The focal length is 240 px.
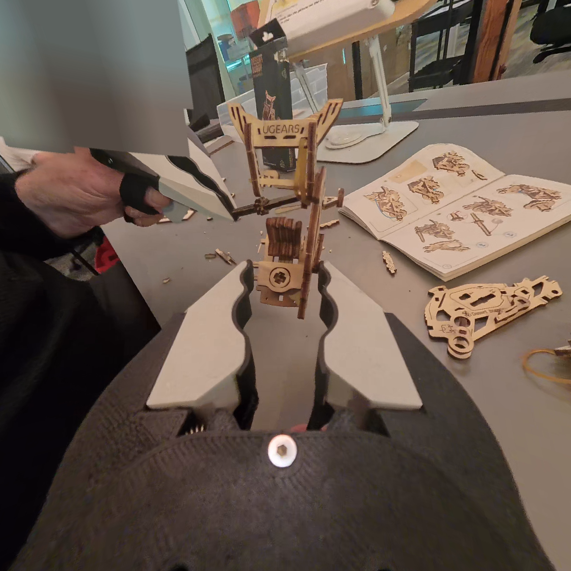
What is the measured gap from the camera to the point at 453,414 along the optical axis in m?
0.06

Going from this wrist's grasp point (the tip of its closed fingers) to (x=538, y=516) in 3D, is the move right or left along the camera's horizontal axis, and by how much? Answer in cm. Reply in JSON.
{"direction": "right", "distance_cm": 11.2}

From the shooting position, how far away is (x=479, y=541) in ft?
0.13

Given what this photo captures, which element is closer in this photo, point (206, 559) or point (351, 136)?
point (206, 559)

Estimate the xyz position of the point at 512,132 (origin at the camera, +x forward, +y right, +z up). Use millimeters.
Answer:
(329, 311, 209)

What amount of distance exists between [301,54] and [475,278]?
436mm

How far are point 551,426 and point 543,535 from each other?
49 millimetres

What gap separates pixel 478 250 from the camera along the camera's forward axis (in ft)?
0.66

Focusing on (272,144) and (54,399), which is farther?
(54,399)

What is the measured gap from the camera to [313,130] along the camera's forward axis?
114mm

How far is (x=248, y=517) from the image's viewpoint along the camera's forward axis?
0.134 ft

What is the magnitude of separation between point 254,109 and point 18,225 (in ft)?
1.94

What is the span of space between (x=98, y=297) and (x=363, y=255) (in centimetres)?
38.9

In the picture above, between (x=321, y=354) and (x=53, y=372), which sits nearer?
(x=321, y=354)

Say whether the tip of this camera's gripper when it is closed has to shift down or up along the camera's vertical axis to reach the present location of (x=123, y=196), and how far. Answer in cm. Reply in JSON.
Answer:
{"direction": "up", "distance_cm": 6.3}

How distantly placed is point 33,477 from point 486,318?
31.7cm

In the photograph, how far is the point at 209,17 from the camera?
3891 mm

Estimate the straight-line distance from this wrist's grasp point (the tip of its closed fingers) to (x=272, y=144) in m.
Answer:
0.07

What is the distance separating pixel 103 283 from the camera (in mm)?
396

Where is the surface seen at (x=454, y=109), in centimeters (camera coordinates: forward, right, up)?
(44.1, 31.2, 32.3)

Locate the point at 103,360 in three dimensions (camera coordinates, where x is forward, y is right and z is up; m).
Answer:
(0.223, -0.169, -0.070)

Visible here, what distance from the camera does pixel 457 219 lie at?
0.24 metres

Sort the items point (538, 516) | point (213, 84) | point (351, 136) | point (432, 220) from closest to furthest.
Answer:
point (538, 516) → point (432, 220) → point (351, 136) → point (213, 84)

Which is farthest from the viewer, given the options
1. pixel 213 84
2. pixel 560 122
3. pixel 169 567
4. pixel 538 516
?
pixel 213 84

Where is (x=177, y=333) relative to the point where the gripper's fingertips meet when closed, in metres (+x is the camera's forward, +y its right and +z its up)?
(-0.070, -0.038, -0.031)

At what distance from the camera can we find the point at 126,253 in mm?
436

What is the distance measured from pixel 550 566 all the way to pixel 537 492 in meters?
0.11
